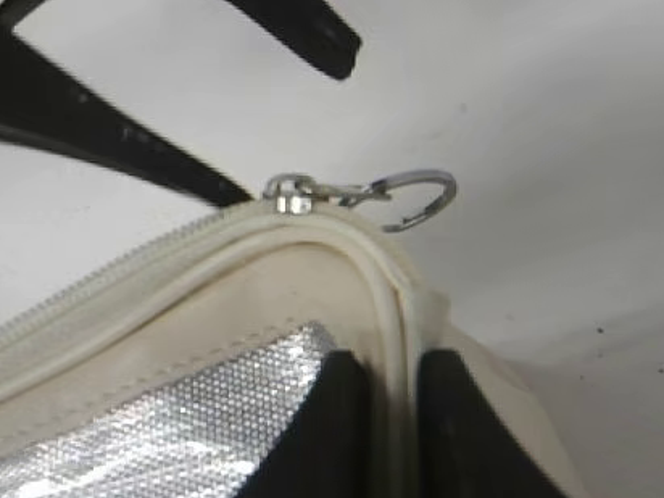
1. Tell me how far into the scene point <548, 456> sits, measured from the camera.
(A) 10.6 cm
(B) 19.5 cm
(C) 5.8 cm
B
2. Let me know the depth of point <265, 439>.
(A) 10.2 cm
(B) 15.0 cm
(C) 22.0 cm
A
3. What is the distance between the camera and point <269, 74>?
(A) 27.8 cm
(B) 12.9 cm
A
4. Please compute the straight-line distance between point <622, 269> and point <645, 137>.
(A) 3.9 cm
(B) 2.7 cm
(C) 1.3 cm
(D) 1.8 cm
A
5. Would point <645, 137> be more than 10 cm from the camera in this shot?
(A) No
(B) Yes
B
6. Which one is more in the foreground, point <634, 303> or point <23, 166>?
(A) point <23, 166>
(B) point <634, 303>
B
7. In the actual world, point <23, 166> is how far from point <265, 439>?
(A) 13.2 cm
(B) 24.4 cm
B
